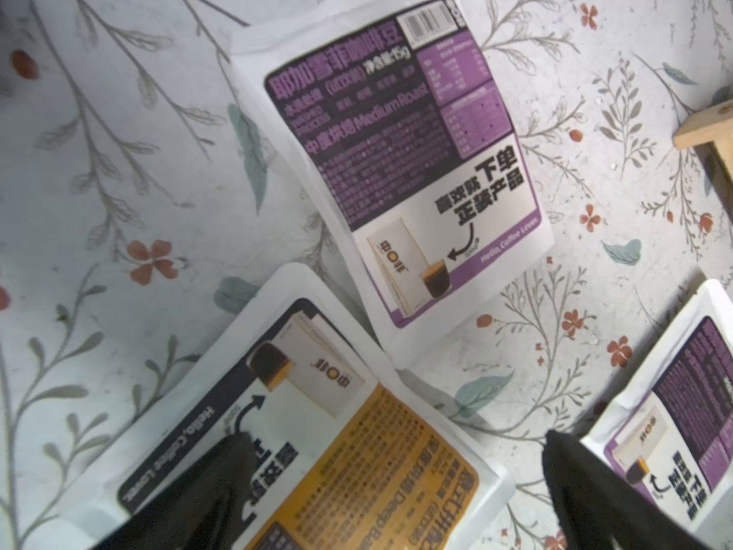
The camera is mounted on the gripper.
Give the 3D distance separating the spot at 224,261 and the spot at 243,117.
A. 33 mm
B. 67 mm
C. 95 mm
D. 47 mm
D
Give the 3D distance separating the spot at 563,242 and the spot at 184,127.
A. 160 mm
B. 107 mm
A
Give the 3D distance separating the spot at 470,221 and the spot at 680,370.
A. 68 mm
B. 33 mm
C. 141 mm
C
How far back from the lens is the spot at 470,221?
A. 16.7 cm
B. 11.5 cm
B
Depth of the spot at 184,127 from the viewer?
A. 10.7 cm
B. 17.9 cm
A
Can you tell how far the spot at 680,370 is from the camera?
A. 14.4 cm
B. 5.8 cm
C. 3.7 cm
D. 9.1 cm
A
